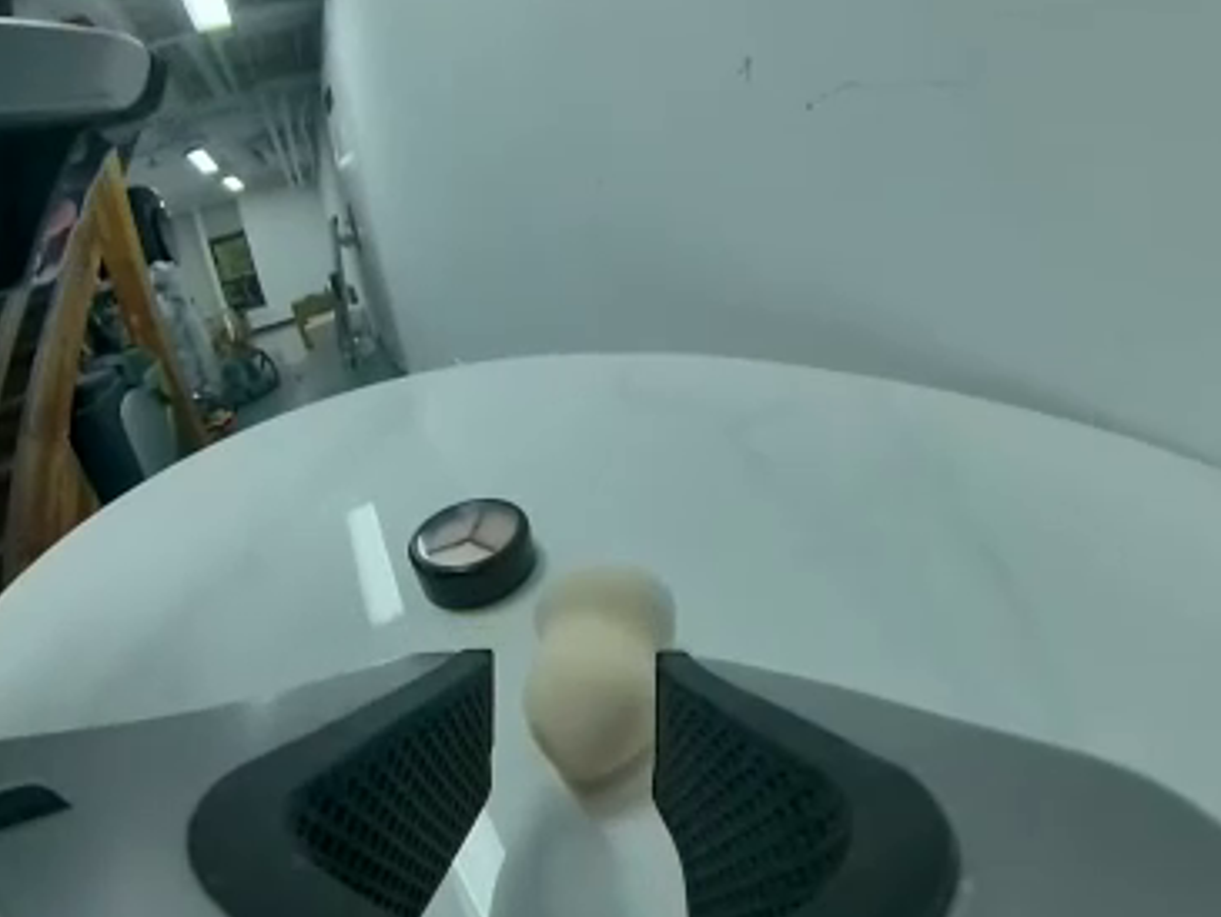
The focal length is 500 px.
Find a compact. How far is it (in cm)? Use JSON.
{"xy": [470, 547], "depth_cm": 18.1}
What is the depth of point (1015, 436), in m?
0.205
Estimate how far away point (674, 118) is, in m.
0.419
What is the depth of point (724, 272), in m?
0.431
